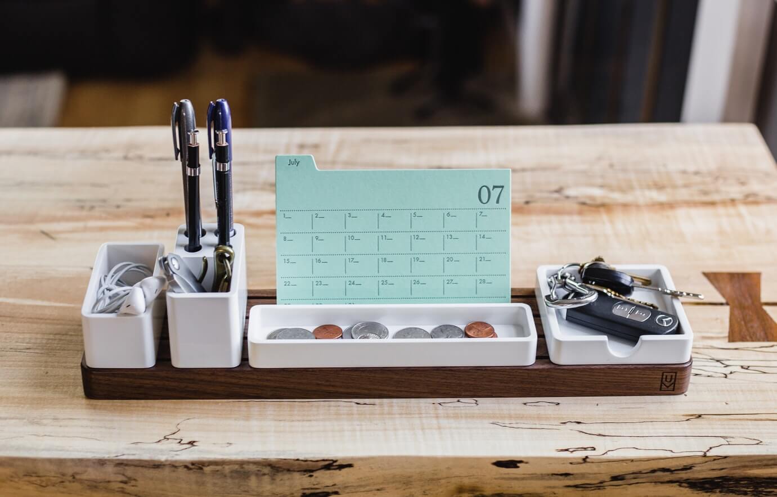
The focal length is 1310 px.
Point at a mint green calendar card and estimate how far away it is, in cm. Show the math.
Pixel: (391, 234)
Endpoints: (277, 230), (508, 239)
Apparent span = √((508 − 277)² + (239 − 230)²) = 231 px
Real span ≈ 16.0 cm
Depth = focal length × real span / apparent span = 1310 × 16.0 / 231 = 90.7 cm
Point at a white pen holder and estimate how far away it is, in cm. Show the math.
Pixel: (209, 311)
Endpoints: (201, 366), (215, 225)
Apparent span = √((215 − 201)² + (366 − 225)²) = 142 px
Real span ≈ 9.3 cm
Depth = focal length × real span / apparent span = 1310 × 9.3 / 142 = 85.8 cm
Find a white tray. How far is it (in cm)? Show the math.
Pixel: (390, 348)
Endpoints: (248, 338), (534, 334)
Apparent span = √((534 − 248)² + (338 − 334)²) = 286 px
Real span ≈ 19.1 cm
Depth = focal length × real span / apparent span = 1310 × 19.1 / 286 = 87.5 cm
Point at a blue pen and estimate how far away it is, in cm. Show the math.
Pixel: (221, 159)
Endpoints: (218, 99), (226, 238)
Apparent span = √((226 − 218)² + (238 − 99)²) = 139 px
Real span ≈ 9.2 cm
Depth = focal length × real span / apparent span = 1310 × 9.2 / 139 = 86.7 cm
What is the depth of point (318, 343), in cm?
86.2
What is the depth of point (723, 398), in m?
0.89
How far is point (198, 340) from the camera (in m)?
0.85
